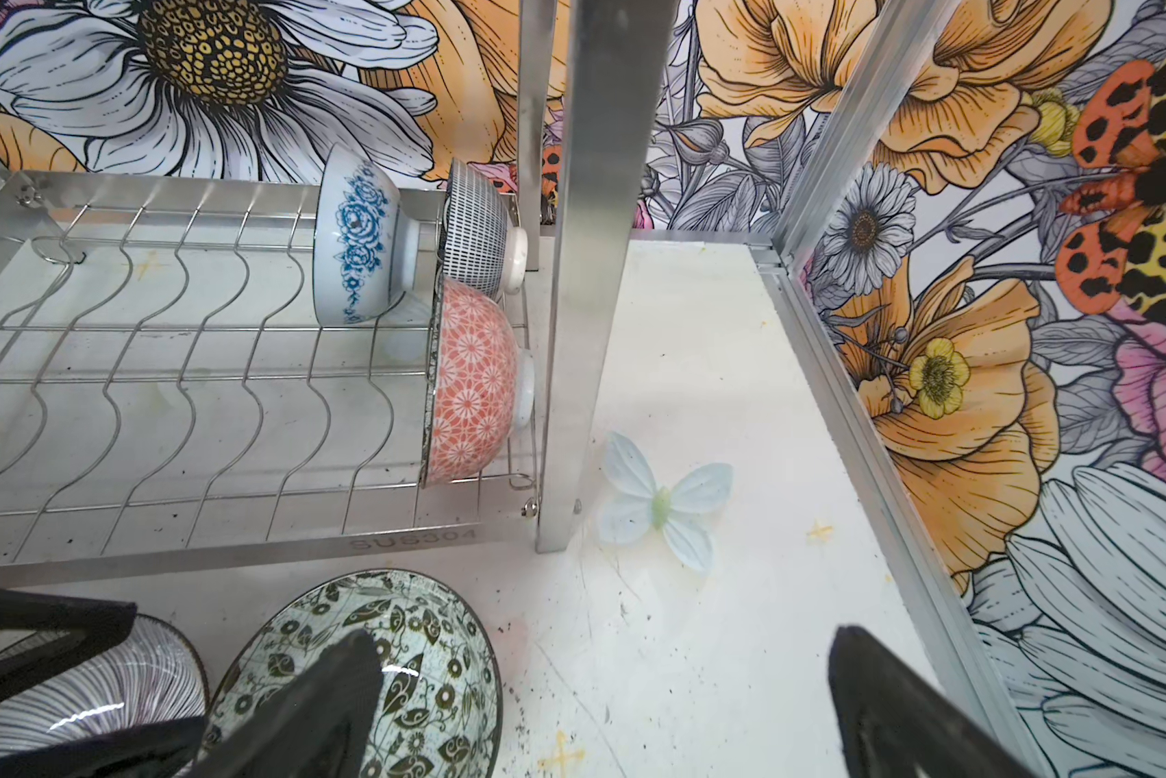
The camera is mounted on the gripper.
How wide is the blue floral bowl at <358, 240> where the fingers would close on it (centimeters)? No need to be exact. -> 6
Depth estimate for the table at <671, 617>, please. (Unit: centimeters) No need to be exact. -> 30
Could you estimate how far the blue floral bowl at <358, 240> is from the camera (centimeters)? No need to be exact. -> 29
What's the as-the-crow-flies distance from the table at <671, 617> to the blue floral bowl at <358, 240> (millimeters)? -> 301
